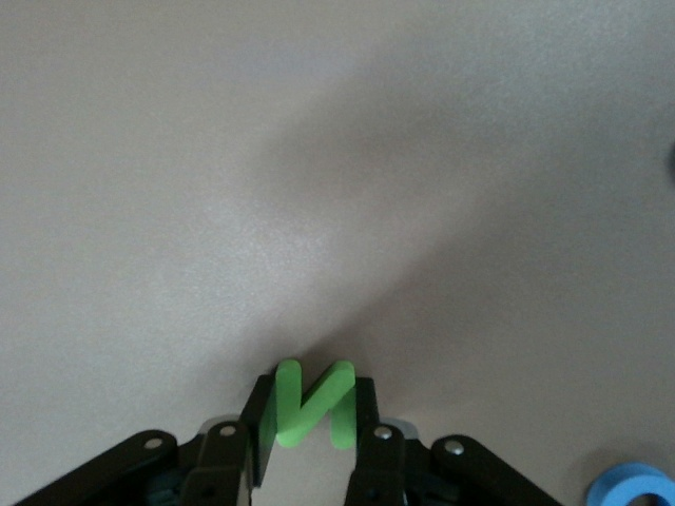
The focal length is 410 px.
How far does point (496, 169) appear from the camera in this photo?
0.466 feet

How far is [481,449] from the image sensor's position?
109 millimetres

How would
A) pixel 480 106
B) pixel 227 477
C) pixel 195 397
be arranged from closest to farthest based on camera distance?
pixel 227 477
pixel 480 106
pixel 195 397

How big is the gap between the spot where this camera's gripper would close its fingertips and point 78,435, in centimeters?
9.7

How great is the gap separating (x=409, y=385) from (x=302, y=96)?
113 millimetres

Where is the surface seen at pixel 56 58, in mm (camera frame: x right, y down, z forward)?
(-103, -72, 147)

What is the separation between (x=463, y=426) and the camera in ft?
0.51

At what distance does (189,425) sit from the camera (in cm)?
16.2

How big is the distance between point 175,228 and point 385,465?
0.357 feet

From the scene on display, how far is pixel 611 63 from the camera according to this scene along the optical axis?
0.14 m

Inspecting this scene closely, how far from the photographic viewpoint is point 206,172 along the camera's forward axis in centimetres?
14.8

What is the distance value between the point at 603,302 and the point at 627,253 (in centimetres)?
1.9

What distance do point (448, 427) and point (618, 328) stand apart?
72mm

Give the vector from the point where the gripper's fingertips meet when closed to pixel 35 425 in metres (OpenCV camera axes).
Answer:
(-0.115, 0.007, 0.002)

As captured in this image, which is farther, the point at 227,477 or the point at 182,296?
the point at 182,296

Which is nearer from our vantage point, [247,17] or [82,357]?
[247,17]

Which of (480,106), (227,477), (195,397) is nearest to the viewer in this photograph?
(227,477)

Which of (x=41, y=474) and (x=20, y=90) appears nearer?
(x=20, y=90)

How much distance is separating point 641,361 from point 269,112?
162 mm

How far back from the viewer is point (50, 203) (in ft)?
0.50

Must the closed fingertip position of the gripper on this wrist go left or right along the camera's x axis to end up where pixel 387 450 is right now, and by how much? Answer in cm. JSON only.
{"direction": "right", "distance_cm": 2.3}

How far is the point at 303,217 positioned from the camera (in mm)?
148

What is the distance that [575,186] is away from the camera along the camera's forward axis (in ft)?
0.46

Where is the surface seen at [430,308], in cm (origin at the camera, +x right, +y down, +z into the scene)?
(3.3, 1.9, 15.0)

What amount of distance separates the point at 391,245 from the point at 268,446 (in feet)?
0.27

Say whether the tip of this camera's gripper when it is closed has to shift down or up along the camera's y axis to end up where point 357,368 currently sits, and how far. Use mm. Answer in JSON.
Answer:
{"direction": "up", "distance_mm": 20}

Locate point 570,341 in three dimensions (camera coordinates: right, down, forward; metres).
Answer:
(0.084, 0.030, 0.148)
